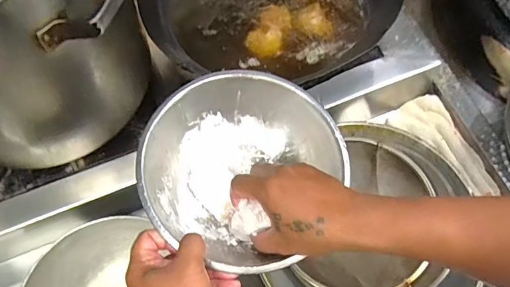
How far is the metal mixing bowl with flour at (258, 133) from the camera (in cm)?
44.7
